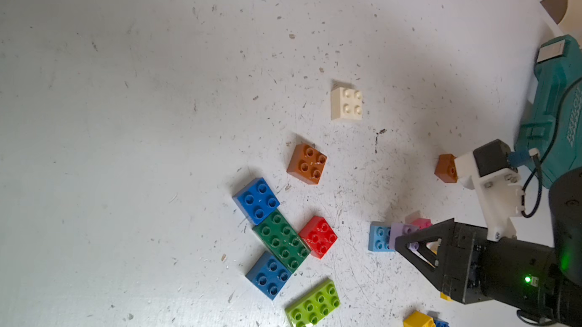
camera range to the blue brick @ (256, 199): 267 mm
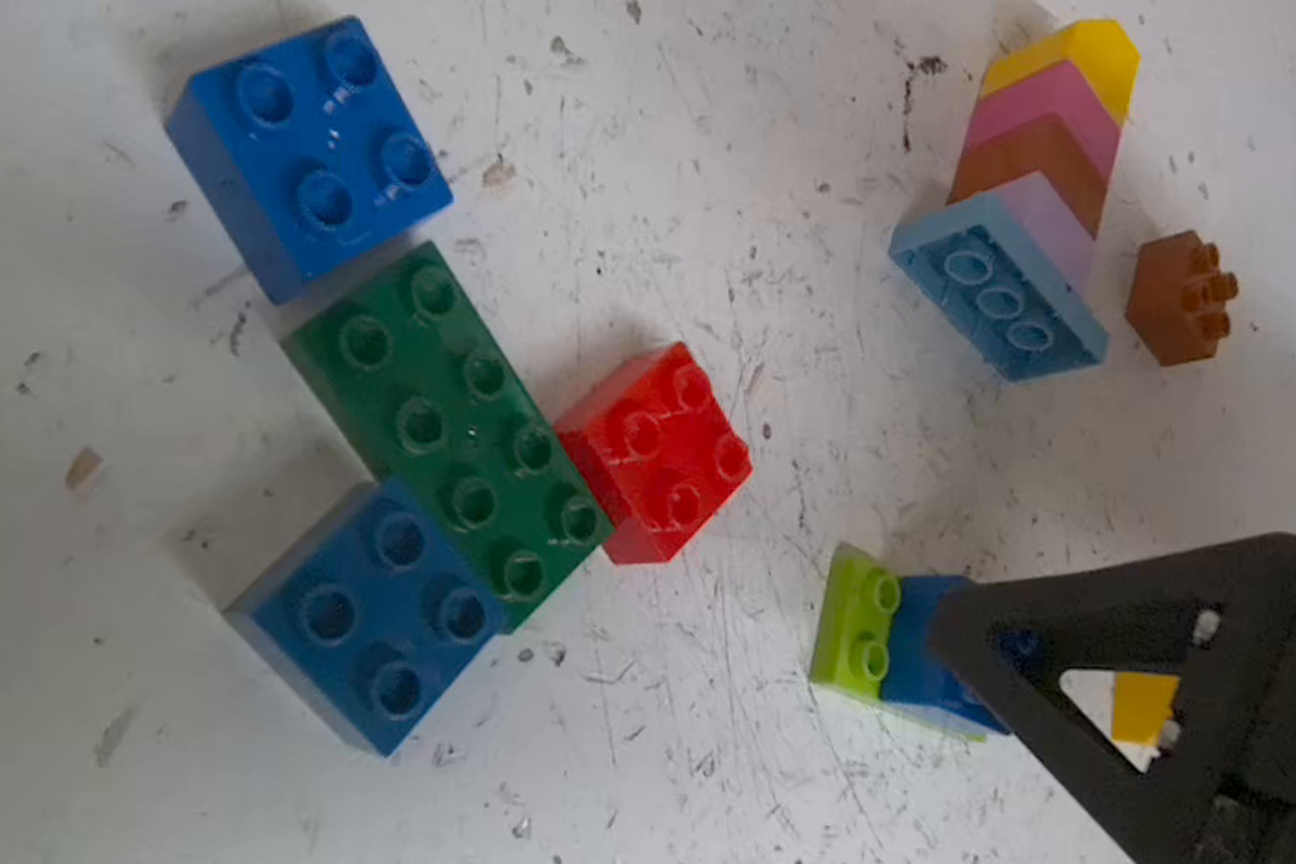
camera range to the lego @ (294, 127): 157 mm
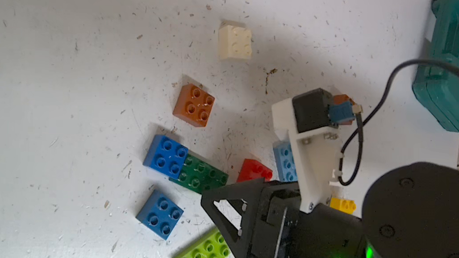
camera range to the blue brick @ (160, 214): 289 mm
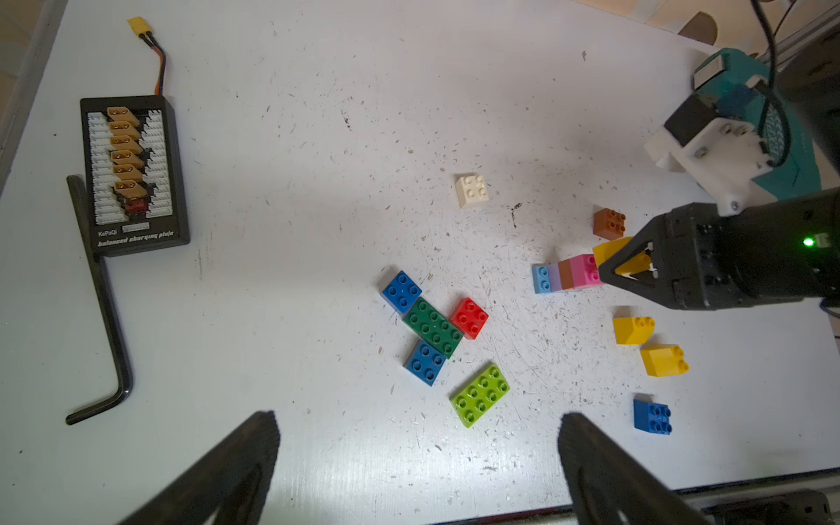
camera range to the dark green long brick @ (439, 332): 313 mm
